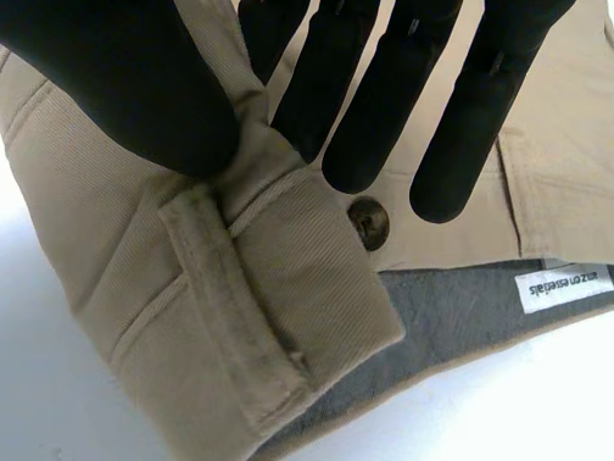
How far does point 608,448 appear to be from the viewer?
21.9cm

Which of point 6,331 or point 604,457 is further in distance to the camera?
point 604,457

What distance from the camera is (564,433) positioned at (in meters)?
0.210

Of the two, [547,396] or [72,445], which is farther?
[547,396]

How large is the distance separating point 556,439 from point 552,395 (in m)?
0.017

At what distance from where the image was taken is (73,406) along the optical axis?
0.135 m

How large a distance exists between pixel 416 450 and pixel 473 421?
0.096ft

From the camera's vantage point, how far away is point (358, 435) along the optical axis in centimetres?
17.1

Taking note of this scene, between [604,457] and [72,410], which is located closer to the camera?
[72,410]

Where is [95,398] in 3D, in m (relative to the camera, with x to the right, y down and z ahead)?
(-0.061, 0.049, 0.139)

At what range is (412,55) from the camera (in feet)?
0.407

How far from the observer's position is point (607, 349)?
0.233 m

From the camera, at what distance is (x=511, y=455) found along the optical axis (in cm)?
19.5

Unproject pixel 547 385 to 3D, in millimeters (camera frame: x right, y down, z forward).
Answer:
(104, 67, 214)

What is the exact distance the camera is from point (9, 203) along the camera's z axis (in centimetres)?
14.0

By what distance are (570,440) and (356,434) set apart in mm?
104
